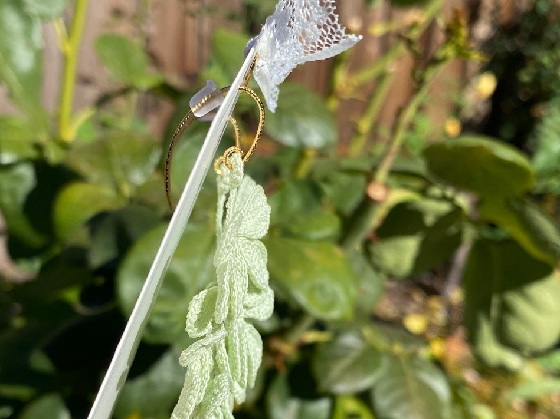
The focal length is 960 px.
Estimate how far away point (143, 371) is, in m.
0.301
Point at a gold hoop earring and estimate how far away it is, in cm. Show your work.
Pixel: (205, 113)
Opposite edges: (163, 169), (252, 91)
Apparent span = sqrt((252 - 163)^2 + (169 - 91)^2) = 118 px
Actual span: about 2.2 cm
Distance = focal length * actual span / apparent span = 960 * 2.2 / 118 = 17.9 cm
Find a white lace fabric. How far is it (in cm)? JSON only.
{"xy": [298, 32], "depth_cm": 17.5}
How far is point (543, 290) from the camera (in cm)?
33.6
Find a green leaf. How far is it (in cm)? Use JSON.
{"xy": [2, 30], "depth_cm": 30.3}
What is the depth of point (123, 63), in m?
0.429
